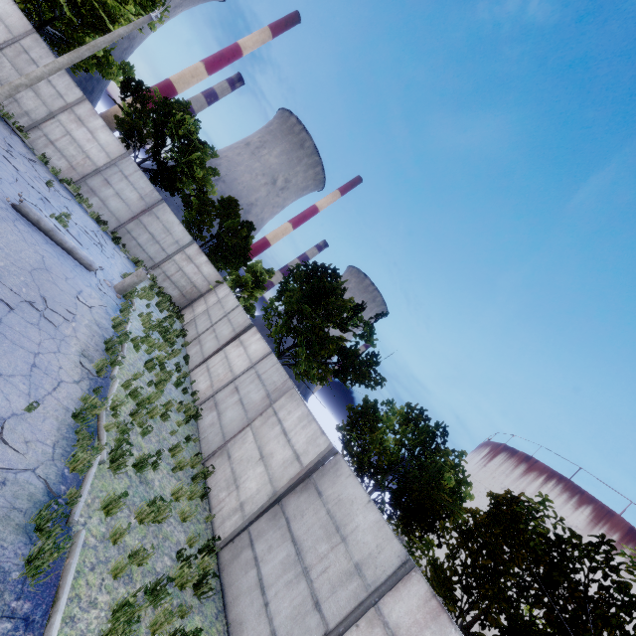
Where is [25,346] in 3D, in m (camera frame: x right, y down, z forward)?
(-5.97, 0.58, 6.49)

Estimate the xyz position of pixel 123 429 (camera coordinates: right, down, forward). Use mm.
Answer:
(-4477, 2576, 7328)

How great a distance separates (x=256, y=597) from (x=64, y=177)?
2125 centimetres

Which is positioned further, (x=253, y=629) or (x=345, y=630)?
(x=253, y=629)

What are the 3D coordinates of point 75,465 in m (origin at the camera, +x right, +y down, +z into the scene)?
(-4.20, 2.55, 5.49)

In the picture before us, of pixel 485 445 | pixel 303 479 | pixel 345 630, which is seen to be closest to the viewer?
pixel 345 630

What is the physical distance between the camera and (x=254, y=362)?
12.9 meters

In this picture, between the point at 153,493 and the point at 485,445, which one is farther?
the point at 485,445

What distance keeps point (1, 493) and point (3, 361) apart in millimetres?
2601

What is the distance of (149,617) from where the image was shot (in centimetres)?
498

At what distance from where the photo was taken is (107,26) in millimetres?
18188

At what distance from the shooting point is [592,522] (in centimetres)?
5056

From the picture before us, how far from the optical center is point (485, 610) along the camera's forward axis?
7348 mm

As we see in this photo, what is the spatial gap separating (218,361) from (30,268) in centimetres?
748

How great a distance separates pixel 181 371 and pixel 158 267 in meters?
9.67

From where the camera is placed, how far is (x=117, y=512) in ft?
17.8

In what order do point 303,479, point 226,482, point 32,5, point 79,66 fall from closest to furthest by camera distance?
point 303,479 < point 226,482 < point 32,5 < point 79,66

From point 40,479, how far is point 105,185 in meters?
18.5

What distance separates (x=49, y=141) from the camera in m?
16.5

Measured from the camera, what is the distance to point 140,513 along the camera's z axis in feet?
19.5

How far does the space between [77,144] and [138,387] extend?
15.5 m

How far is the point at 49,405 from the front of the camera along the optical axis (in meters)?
6.01

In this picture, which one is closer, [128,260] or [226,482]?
[226,482]
